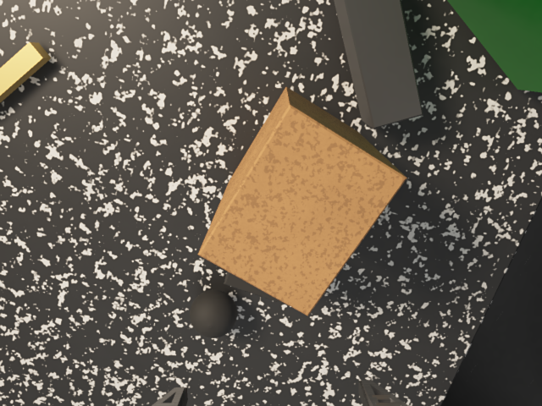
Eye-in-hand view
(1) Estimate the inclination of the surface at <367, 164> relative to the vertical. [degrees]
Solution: 90 degrees
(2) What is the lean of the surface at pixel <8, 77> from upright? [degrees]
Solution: 90 degrees
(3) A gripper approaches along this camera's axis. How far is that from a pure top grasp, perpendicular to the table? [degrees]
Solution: 17 degrees
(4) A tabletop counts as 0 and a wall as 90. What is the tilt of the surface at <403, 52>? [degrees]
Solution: 0 degrees
